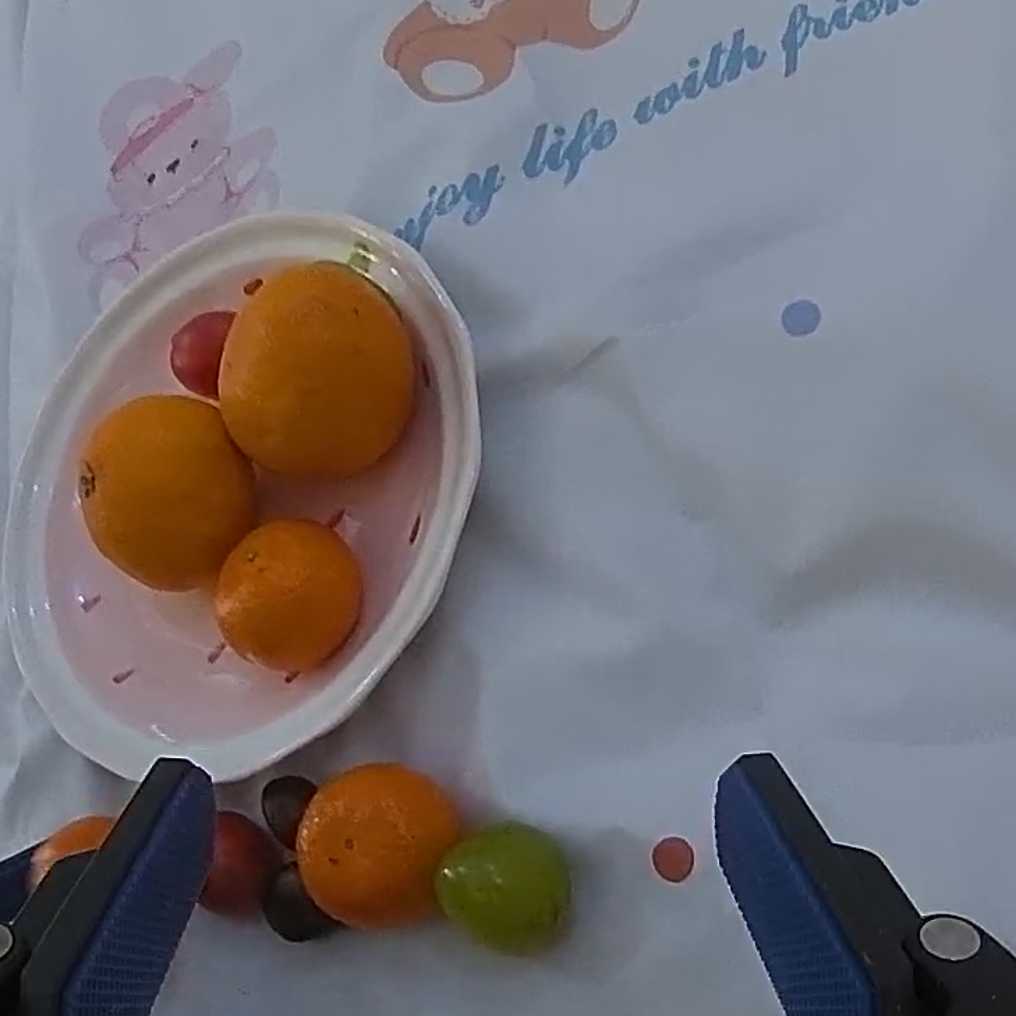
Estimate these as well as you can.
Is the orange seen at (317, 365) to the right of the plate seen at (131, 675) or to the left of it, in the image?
Right.
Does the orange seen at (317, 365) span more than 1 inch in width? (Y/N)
Y.
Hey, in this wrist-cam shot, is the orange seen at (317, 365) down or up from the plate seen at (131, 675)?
Up.
